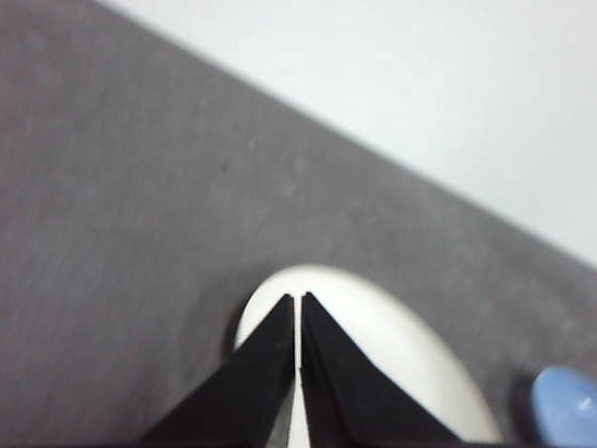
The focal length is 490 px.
* **Camera frame vertical offset sign from the gripper's centerline for the white plate @ (398, 351):** Down.
* **the white plate @ (398, 351) sideways distance from gripper:** Right by 7.8 cm.
* **forward TCP travel left to the white plate @ (398, 351):** 21.2 cm.
